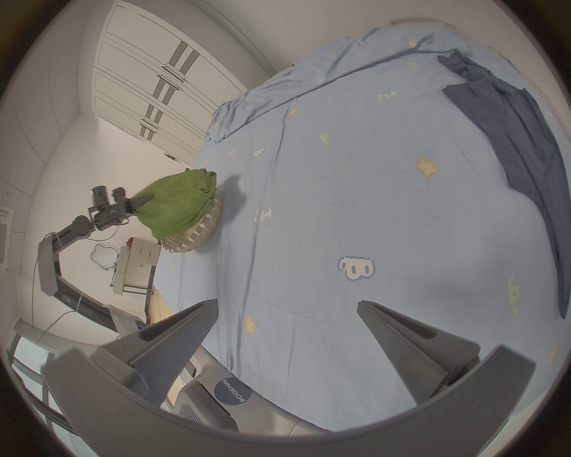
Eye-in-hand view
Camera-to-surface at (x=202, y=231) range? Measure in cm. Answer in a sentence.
Its depth is about 42 cm.
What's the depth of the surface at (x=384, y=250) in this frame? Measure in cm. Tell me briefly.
Around 19 cm.
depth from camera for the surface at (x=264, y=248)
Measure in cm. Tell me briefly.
Close to 32 cm.
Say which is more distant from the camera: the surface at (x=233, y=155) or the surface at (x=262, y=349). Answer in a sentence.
The surface at (x=233, y=155) is further.
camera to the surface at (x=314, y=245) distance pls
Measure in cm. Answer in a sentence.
It's roughly 26 cm from the lens.
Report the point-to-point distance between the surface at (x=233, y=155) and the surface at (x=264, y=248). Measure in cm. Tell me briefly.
About 48 cm, straight-line.
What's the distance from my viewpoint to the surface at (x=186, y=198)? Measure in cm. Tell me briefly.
Depth: 38 cm.
